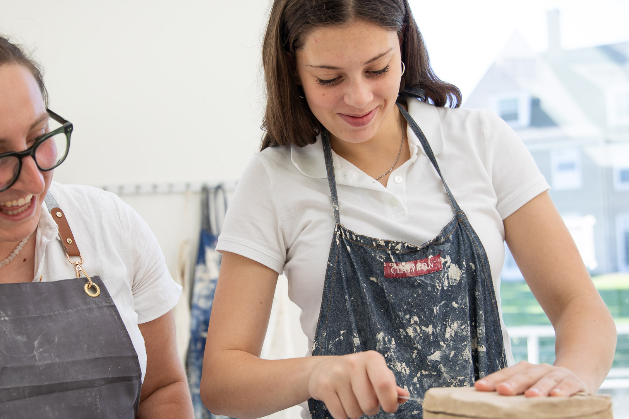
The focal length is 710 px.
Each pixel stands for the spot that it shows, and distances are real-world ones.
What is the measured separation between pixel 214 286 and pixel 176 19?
122cm

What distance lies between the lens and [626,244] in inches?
136

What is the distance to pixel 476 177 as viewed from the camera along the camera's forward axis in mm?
1186

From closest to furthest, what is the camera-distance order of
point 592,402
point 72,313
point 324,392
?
point 592,402
point 324,392
point 72,313

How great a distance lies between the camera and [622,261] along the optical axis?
136 inches

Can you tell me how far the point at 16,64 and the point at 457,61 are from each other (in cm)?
279

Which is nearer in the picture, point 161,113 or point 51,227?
point 51,227

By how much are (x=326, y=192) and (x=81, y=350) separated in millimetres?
474

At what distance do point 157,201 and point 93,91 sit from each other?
1.87 ft

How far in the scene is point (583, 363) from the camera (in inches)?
40.5

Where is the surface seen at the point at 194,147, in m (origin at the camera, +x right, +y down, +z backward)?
(-0.55, -0.28, -3.20)

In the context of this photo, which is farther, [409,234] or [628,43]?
[628,43]

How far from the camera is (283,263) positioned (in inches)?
46.8

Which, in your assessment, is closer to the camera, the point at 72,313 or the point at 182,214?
the point at 72,313

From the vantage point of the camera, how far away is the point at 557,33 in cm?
356

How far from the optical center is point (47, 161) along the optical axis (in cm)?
105

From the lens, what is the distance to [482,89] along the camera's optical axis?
3.56m

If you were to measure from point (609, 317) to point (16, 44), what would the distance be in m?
1.05

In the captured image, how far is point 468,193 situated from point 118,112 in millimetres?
2344

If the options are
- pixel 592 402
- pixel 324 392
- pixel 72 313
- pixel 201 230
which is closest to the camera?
pixel 592 402

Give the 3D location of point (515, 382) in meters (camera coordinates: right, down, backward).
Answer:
(0.23, 0.20, -0.81)

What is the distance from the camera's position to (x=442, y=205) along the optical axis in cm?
116

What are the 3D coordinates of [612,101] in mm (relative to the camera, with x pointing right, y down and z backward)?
(1433, -513, -3519)
